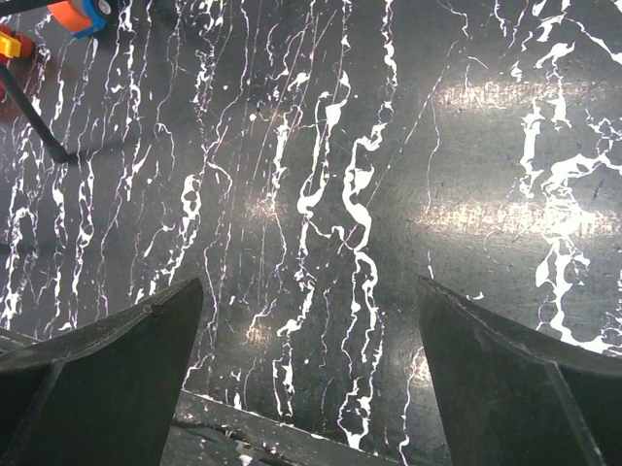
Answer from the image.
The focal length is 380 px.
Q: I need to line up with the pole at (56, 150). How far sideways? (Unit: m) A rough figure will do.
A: 0.30 m to the left
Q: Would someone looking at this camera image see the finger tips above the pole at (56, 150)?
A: no
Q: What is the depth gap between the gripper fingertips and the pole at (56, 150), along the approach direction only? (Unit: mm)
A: 286 mm
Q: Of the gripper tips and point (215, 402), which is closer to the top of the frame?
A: the gripper tips
